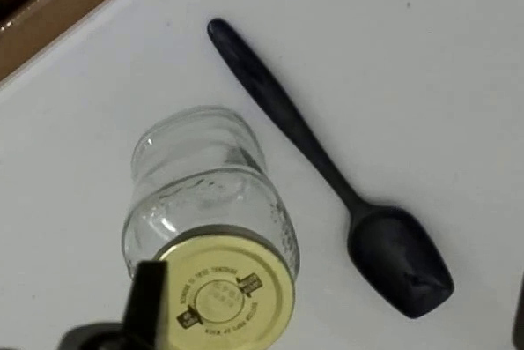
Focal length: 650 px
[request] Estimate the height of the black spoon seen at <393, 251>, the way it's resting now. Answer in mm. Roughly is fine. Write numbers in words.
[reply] thirty-eight millimetres
